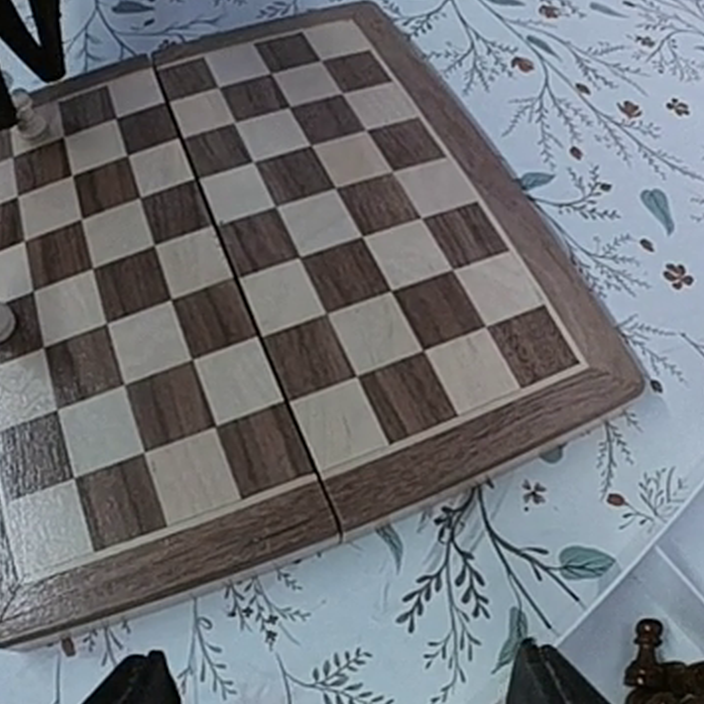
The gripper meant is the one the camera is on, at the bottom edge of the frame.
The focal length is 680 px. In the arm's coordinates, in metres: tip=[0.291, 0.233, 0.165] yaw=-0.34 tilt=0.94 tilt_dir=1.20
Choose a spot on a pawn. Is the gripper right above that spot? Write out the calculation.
Pawn: at (641, 671)
Where the gripper would land: (326, 682)
Offset right in the image ≈ 0.121 m
Offset up in the image ≈ -0.008 m
Image right, in the arm's axes = (cos(yaw), sin(yaw)) = (cos(-0.34), sin(-0.34)) = (0.943, -0.333)
Image up, in the arm's axes = (-sin(yaw), cos(yaw)) = (0.333, 0.943)
Move = offset right × image right + offset up × image up = 0.121 × (0.943, -0.333) + (-0.008) × (0.333, 0.943) = (0.111, -0.048) m
Goal = tip + move = (0.291, 0.233) + (0.111, -0.048) = (0.402, 0.185) m
Length of the move = √(0.111² + (-0.048)²) = 0.121 m
Lined up (within 0.02 m)? 0.121 ≥ 0.02, so no
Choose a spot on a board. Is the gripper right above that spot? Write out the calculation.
Board: at (302, 314)
Where the gripper would land: (326, 682)
Offset right in the image ≈ -0.007 m
Offset up in the image ≈ 0.144 m
Image right, in the arm's axes = (cos(yaw), sin(yaw)) = (cos(-0.34), sin(-0.34)) = (0.943, -0.333)
Image up, in the arm's axes = (-sin(yaw), cos(yaw)) = (0.333, 0.943)
Move = offset right × image right + offset up × image up = -0.007 × (0.943, -0.333) + 0.144 × (0.333, 0.943) = (0.041, 0.138) m
Goal = tip + move = (0.291, 0.233) + (0.041, 0.138) = (0.332, 0.371) m
Length of the move = √(0.041² + 0.138²) = 0.144 m
Lined up (within 0.02 m)? 0.144 ≥ 0.02, so no
